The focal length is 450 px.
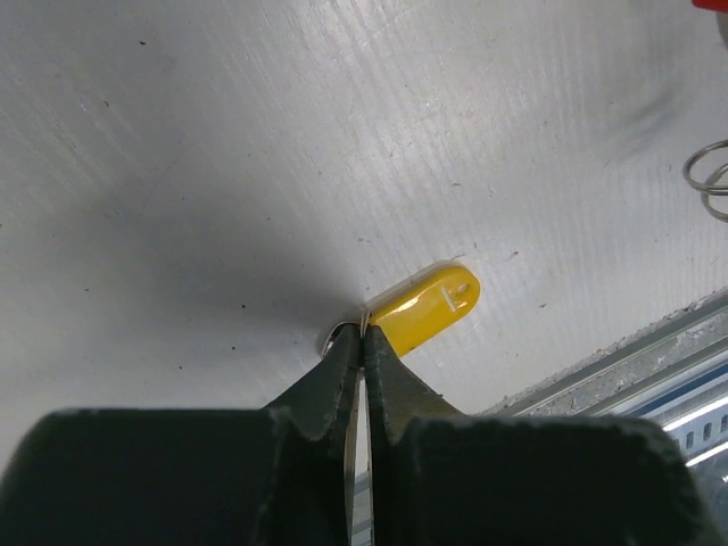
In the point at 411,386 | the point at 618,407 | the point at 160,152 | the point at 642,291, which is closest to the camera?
the point at 411,386

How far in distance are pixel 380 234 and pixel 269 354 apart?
0.056 metres

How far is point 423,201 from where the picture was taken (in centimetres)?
13.7

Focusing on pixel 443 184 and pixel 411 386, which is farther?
pixel 443 184

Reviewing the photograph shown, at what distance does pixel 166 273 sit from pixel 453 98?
96 millimetres

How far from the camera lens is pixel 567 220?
15.3cm

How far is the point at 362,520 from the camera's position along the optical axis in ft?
0.728

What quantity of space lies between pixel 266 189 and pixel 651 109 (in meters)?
0.122

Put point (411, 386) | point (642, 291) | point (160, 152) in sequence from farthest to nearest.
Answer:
point (642, 291) → point (160, 152) → point (411, 386)

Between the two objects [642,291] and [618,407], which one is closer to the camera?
[642,291]

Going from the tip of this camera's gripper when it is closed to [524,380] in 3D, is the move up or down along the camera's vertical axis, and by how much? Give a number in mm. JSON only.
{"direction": "down", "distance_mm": 26}

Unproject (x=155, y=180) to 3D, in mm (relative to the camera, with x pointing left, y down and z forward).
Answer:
(55, -25, 116)

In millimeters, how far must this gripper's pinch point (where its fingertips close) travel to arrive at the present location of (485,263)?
48

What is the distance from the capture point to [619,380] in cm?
21.3

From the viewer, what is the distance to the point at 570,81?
12.9 centimetres

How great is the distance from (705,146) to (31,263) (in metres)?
0.214

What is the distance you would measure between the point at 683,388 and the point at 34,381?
0.283 meters

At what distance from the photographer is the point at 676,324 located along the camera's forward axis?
0.202 metres

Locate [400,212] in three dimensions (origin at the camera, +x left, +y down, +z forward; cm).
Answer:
(-1.1, -2.0, 13.7)

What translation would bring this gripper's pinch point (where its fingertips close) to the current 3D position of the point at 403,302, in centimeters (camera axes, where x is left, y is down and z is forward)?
(-1.3, -1.0, 0.1)

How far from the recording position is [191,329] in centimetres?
14.0

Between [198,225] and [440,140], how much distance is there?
0.240 feet

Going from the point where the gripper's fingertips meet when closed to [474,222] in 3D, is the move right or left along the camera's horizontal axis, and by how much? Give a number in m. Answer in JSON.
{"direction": "right", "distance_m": 0.036}

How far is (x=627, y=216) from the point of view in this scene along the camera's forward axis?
15.9cm

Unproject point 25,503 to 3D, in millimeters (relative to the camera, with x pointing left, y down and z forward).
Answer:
(23, 15, 30)

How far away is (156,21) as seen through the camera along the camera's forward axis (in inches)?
3.91

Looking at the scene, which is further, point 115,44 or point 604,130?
point 604,130
